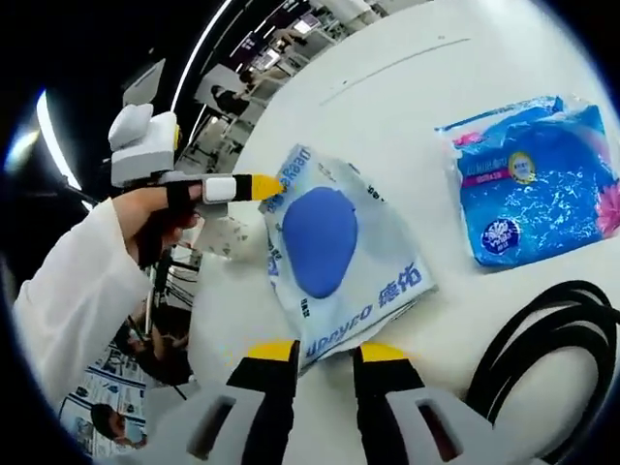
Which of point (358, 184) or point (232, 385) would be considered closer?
point (232, 385)

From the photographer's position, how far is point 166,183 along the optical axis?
120 millimetres

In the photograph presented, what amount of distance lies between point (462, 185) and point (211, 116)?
5.580m

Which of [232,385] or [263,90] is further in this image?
[263,90]

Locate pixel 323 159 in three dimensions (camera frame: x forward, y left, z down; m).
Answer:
(0.194, 0.000, -0.085)

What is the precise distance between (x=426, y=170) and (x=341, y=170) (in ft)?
0.240

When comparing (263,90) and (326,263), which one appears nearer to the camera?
(326,263)

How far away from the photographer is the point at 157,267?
0.422 meters

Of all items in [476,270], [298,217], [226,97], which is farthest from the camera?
[226,97]

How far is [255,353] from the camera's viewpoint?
84 mm

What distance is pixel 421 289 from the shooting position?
89 mm

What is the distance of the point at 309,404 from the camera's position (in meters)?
0.124

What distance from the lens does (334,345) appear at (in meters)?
0.110

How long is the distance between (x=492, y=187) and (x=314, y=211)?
14.3cm

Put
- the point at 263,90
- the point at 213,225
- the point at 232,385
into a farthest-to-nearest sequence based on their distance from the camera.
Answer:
the point at 263,90 > the point at 213,225 > the point at 232,385

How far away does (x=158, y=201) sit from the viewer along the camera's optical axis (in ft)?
0.383

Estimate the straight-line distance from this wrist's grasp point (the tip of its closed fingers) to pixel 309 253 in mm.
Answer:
67

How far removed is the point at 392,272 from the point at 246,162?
1.821 ft

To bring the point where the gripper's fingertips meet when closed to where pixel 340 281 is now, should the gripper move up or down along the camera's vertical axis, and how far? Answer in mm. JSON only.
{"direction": "up", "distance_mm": 28}

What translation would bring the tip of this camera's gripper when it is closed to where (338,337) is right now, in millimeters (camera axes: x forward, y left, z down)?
(-13, 2, 2)

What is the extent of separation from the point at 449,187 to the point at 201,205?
0.644 ft

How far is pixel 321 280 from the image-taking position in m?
0.152

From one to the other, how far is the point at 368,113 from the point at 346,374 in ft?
0.837

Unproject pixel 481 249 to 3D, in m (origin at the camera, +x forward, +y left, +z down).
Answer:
(0.080, -0.080, 0.003)

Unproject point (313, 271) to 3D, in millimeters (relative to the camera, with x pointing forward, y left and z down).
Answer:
(160, 7, 23)

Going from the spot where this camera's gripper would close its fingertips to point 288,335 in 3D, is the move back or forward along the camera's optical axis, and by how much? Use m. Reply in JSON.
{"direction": "forward", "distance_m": 0.041}

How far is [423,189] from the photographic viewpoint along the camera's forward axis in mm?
124
